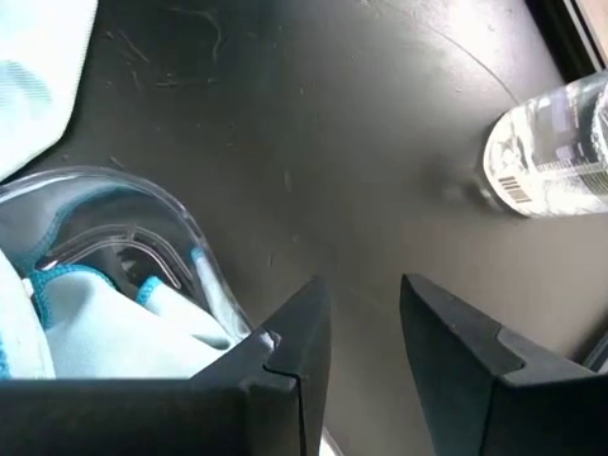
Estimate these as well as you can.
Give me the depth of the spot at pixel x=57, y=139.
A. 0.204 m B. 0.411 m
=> A. 0.204 m
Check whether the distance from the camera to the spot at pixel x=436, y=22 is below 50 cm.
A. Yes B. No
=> A. Yes
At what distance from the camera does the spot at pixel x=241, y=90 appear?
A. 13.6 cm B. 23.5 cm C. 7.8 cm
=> B. 23.5 cm
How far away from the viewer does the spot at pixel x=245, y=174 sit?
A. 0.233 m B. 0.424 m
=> A. 0.233 m
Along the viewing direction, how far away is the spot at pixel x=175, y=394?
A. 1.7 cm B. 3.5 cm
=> B. 3.5 cm
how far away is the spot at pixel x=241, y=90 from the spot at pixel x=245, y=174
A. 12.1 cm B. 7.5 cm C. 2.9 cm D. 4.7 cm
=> D. 4.7 cm
